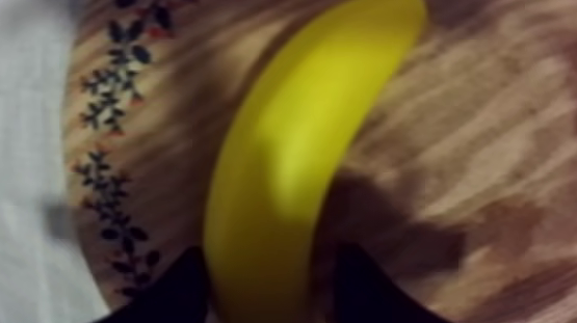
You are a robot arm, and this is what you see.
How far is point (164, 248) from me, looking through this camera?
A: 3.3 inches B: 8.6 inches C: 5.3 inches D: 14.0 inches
C
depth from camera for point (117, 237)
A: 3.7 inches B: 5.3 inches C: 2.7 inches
B
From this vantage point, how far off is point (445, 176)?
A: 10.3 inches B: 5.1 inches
B
